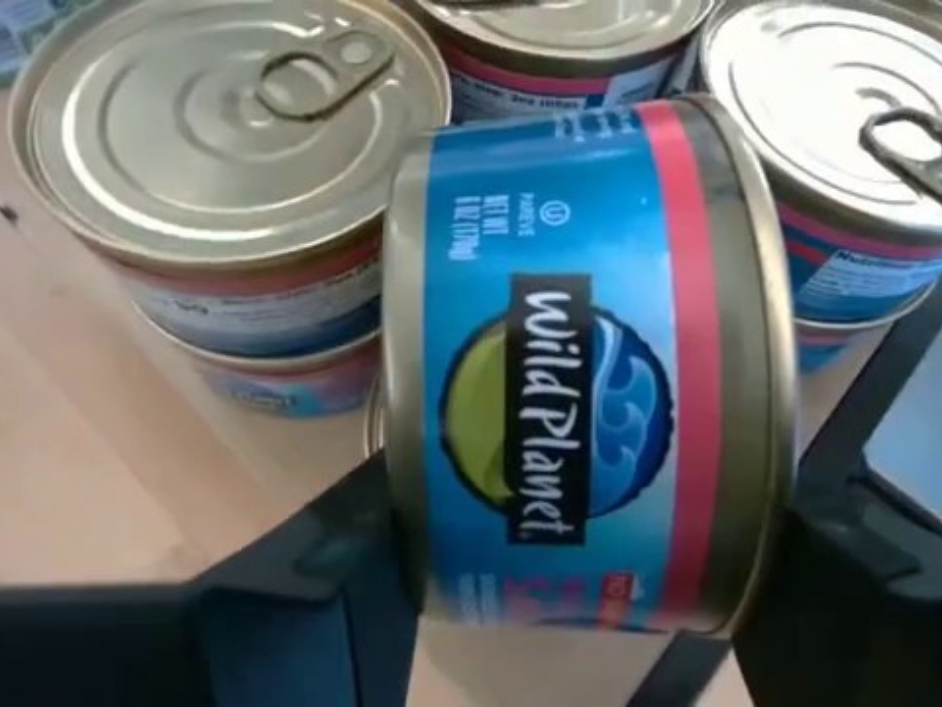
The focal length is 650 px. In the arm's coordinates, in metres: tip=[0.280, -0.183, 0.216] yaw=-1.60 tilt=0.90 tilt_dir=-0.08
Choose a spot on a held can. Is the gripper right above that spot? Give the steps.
Held can: at (581, 374)
Where the gripper would land: (555, 464)
Gap right in the image ≈ -0.004 m
Gap up in the image ≈ -0.006 m (measured parallel to the ground, though from here the point appears above the landing spot)
Image right, in the arm's axes = (cos(yaw), sin(yaw)) = (cos(-1.60), sin(-1.60)) = (-0.029, -1.000)
Image up, in the arm's axes = (-sin(yaw), cos(yaw)) = (1.000, -0.029)
Move = gap right × image right + gap up × image up = -0.004 × (-0.029, -1.000) + (-0.006) × (1.000, -0.029) = (-0.006, 0.004) m
New position = tip + move = (0.280, -0.183) + (-0.006, 0.004) = (0.274, -0.179) m
Length of the move = √((-0.006)² + 0.004²) = 0.007 m
Lined up (within 0.02 m)? 0.007 < 0.02, so yes
